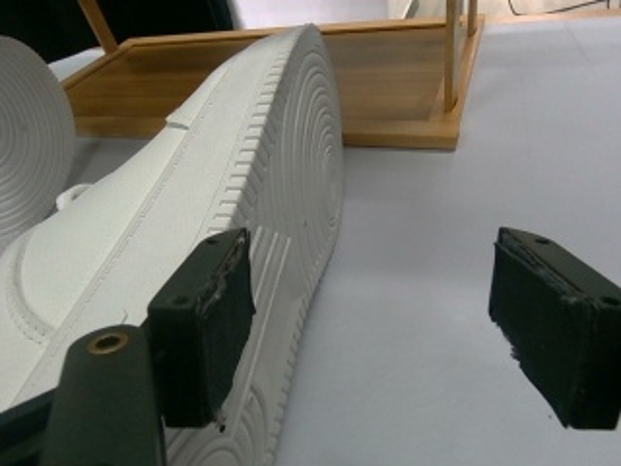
Operator: The point at (418, 284): more than 0.4m from the lens or not?
A) Yes B) No
Robot: B
Operator: The point at (418, 284) from the point at (290, 218), distance?
A) 0.338m B) 0.705m C) 0.162m D) 0.078m
Robot: D
Operator: Under 0.049m from the camera, the point at (212, 266)?
A) Yes B) No
Robot: B
Operator: Tell me how far it is between the point at (400, 428) and the point at (554, 311).
A) 0.157m B) 0.107m C) 0.073m
Robot: B
Operator: How far is the point at (554, 311) from where the picture was taken?
A) 0.073m B) 0.049m C) 0.110m
Robot: A
